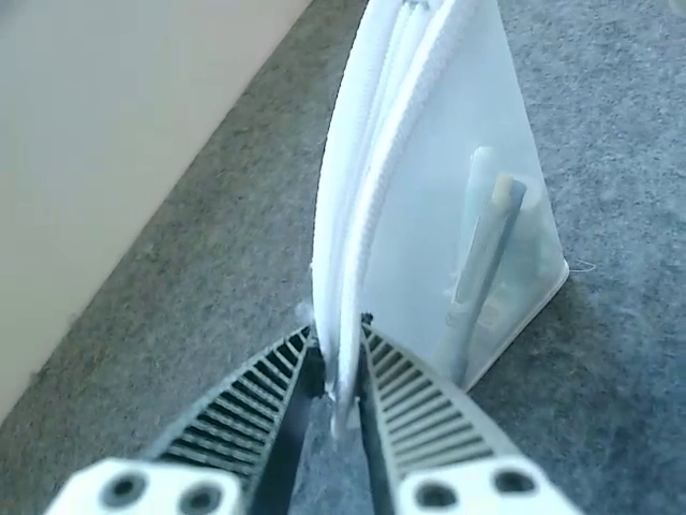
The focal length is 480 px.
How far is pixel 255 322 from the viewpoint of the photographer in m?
0.35

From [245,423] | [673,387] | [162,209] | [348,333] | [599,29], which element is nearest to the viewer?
[245,423]

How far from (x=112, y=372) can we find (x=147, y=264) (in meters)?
0.10

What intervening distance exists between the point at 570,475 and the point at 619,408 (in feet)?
0.13

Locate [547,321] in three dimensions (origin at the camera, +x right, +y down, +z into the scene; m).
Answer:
(0.112, 0.036, 0.264)

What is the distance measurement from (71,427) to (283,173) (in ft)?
0.87

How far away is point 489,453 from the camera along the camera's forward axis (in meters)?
0.08

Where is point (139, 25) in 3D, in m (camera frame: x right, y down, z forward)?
(-0.188, -0.215, 0.457)

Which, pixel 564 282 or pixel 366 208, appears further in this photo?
pixel 564 282

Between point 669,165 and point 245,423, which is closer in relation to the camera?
point 245,423

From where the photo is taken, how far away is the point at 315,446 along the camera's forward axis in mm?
289

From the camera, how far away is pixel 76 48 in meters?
0.43

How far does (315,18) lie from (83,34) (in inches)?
8.70

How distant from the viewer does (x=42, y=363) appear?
43.8 cm

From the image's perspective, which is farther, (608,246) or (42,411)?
(42,411)

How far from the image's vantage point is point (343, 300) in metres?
0.12

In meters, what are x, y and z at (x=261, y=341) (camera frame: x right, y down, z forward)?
(-0.056, 0.061, 0.341)

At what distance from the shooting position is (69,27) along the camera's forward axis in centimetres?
41.6

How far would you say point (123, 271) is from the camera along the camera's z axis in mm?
447

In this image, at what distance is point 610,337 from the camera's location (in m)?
0.25

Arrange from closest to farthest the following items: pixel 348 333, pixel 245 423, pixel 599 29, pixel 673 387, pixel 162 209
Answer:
pixel 245 423
pixel 348 333
pixel 673 387
pixel 599 29
pixel 162 209

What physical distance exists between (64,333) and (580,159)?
446 millimetres

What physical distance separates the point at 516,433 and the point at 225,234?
0.27m
